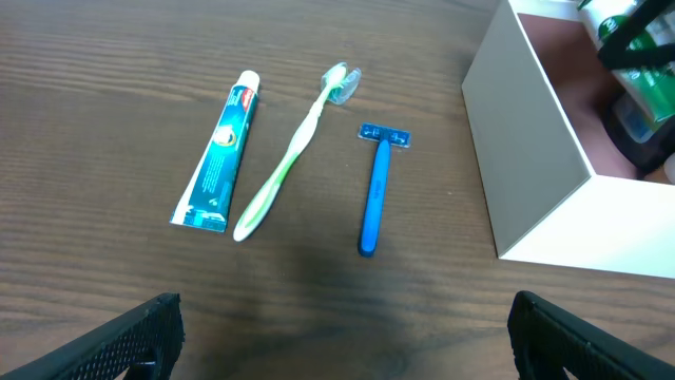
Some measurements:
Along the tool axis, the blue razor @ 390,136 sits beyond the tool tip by 200 mm.
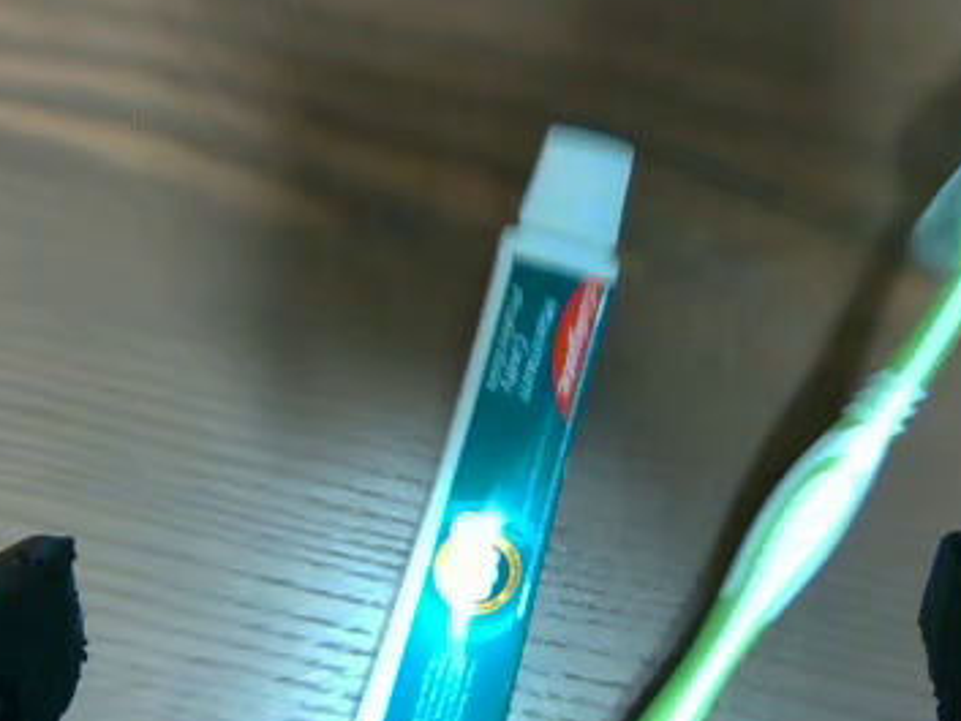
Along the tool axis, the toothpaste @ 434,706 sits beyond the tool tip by 37 mm.
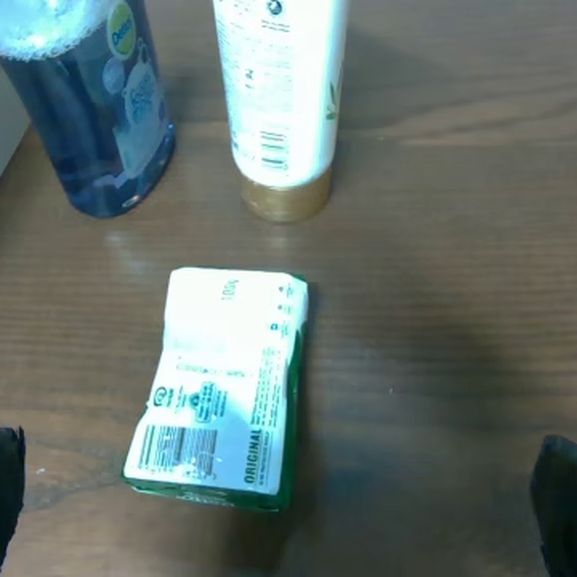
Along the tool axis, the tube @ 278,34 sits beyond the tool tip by 131 mm.
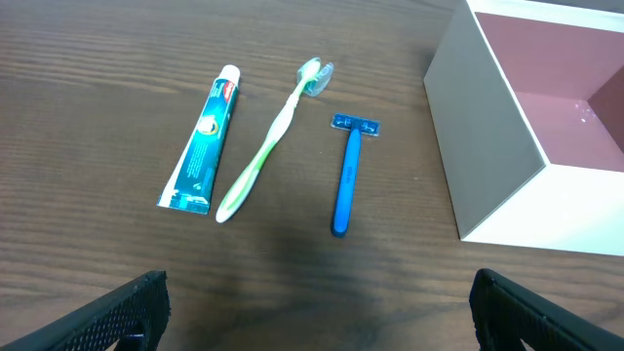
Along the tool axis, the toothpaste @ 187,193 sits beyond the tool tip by 120 mm.
